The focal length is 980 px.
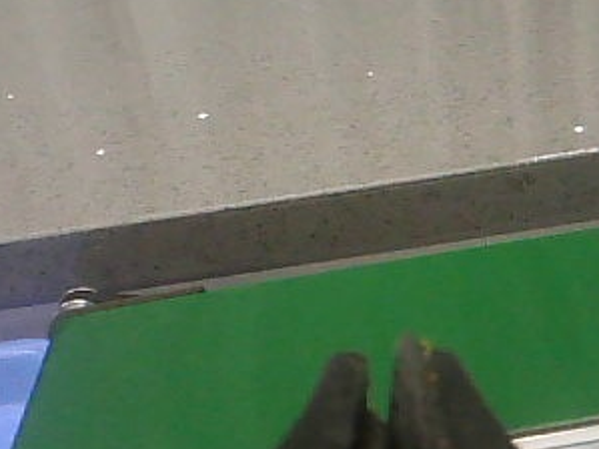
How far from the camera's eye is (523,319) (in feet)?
1.46

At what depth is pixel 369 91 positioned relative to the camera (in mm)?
685

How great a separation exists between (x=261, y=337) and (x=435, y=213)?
139 millimetres

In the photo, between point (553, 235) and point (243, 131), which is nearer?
point (553, 235)

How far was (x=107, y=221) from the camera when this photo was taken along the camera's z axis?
0.56 m

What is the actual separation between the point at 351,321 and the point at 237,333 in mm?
55

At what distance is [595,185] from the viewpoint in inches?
21.48

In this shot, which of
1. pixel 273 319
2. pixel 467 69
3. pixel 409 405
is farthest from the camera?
pixel 467 69

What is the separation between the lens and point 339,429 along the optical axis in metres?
0.10

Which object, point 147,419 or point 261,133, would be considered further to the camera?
point 261,133

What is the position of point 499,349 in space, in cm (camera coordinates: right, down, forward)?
(8.8, 5.5, 42.7)

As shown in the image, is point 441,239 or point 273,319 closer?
point 273,319

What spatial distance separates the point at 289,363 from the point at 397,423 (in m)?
0.34

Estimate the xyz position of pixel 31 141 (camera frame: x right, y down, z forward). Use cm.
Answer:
(-18.2, -5.7, 69.5)

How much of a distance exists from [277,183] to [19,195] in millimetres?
162

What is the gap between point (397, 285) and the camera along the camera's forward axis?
1.603 ft

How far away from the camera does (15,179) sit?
0.64 m

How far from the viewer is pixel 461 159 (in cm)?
55.5

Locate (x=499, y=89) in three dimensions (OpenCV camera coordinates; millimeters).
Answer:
(133, -90, 644)

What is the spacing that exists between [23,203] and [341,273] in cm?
20.7

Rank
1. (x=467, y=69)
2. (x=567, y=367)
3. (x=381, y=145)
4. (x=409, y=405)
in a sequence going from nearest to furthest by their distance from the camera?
(x=409, y=405)
(x=567, y=367)
(x=381, y=145)
(x=467, y=69)

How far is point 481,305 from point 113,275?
217 millimetres

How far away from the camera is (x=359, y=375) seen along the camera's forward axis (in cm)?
11.2
